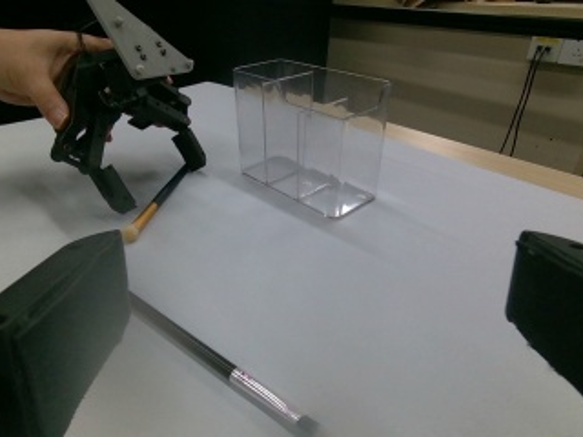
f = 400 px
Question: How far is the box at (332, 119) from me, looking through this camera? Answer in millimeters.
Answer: The box at (332, 119) sits about 277 mm away.

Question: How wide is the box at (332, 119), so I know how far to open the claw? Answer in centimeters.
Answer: 13 cm or so.

